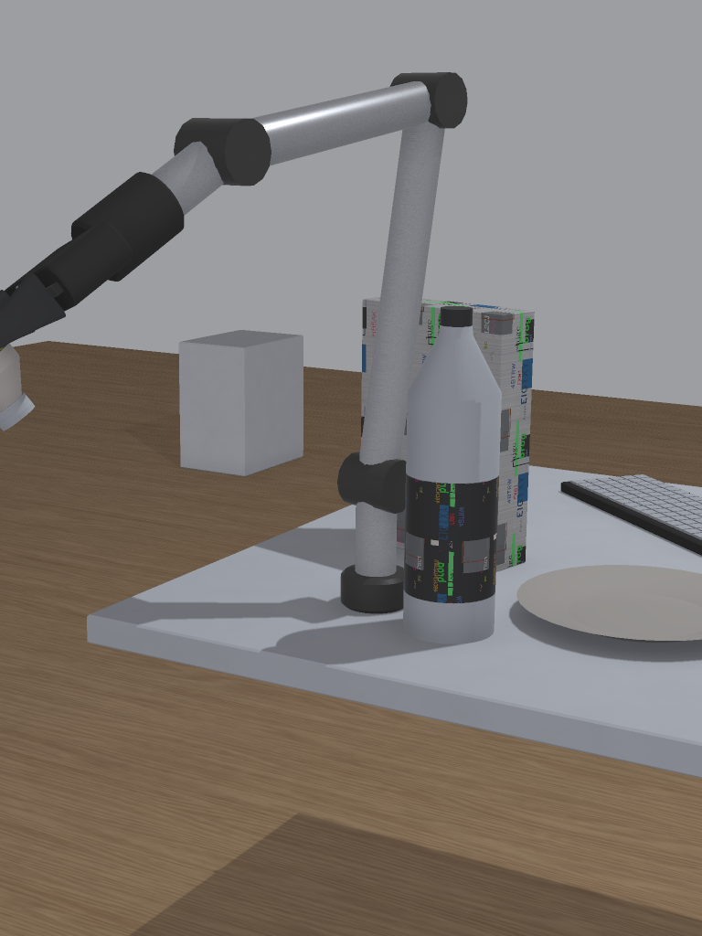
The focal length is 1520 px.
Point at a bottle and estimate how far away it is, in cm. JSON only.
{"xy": [452, 489], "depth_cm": 139.0}
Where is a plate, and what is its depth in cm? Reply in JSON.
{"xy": [619, 601], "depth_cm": 154.2}
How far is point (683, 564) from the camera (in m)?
1.691
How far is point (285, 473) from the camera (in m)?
4.967
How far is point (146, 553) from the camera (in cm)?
403.2
